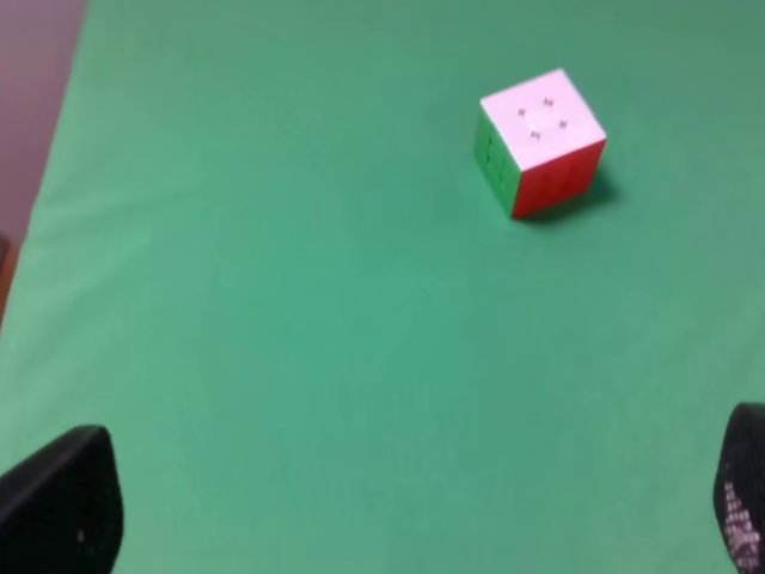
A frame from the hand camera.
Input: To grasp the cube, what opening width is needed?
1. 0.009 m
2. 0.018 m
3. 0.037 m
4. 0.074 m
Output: 4. 0.074 m
